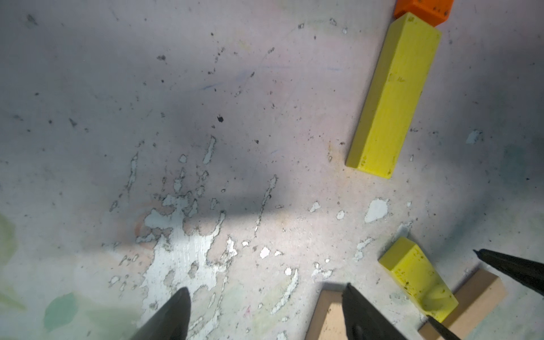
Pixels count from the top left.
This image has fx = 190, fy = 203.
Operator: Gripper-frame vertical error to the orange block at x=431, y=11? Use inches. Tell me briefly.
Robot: You'd move 4.8 inches up.
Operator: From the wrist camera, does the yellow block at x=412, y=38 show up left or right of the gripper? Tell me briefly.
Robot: Going by the photo, right.
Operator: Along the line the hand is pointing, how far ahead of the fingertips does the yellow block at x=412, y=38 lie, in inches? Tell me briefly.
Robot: 2.9 inches from the fingertips.
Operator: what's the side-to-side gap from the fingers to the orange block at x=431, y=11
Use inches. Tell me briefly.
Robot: That's 3.8 inches to the right.
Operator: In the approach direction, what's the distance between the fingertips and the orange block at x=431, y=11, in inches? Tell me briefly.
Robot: Around 3.2 inches forward.
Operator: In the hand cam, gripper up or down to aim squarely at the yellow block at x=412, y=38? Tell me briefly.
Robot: Shift up.
